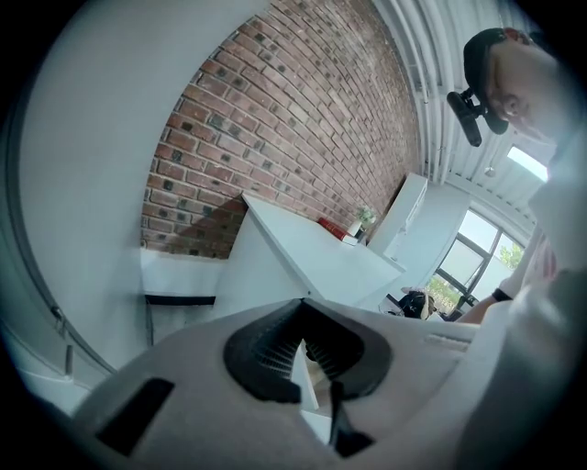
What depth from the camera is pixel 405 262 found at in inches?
89.32

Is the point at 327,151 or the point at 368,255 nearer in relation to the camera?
the point at 327,151

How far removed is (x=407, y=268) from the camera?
2.226 meters

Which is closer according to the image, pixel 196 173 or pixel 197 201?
pixel 196 173

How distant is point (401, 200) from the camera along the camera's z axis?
1.540m

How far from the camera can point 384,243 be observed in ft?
5.294

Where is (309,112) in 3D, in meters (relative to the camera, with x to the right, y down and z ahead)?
(0.059, -0.591, 0.561)

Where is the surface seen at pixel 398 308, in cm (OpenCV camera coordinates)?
(174.7, 134.7, 189.9)

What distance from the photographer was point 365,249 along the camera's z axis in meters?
1.124

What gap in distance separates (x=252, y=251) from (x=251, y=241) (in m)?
0.037

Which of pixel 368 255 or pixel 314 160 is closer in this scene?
pixel 314 160

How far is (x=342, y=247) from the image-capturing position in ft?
2.228

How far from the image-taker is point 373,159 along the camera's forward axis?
3.354ft

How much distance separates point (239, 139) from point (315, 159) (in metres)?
0.418

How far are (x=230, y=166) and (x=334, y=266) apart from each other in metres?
0.553

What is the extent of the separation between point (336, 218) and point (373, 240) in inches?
36.96

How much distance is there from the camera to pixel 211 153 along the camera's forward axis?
44.8 cm

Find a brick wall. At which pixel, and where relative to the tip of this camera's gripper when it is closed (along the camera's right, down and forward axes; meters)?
[274,120], offset (-0.109, -0.540, 0.398)
